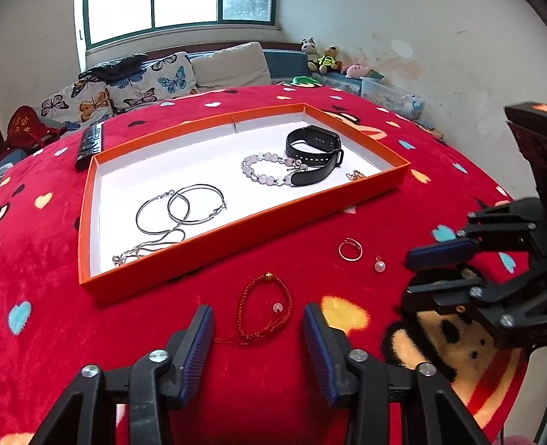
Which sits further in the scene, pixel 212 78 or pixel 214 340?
pixel 212 78

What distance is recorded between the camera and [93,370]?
0.185 feet

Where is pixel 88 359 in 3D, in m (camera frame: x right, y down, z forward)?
(-0.113, 0.081, 0.098)

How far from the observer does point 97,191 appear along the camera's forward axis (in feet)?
0.686

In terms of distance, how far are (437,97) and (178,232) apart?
1.899 meters

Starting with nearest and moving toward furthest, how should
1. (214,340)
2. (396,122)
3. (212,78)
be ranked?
(214,340), (396,122), (212,78)

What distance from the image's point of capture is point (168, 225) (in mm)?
185

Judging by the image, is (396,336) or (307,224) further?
(307,224)

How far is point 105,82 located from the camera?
3.642 feet

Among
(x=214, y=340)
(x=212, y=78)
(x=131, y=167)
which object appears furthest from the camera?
(x=212, y=78)

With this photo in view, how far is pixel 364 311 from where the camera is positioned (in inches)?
5.53

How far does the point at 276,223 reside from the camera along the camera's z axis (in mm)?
168

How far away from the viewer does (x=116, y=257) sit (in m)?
0.156

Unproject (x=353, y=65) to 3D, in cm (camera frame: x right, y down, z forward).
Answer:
(68.0, -132.7, 165.4)

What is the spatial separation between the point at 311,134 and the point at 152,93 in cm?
150.0

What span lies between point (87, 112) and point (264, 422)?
1.748m

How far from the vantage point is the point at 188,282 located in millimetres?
148

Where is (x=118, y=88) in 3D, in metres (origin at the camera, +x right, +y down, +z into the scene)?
(-0.982, -0.912, 1.172)

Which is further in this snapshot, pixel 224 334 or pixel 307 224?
pixel 307 224

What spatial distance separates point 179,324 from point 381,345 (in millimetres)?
123

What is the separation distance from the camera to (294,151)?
251mm

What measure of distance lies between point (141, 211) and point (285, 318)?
15.6 centimetres
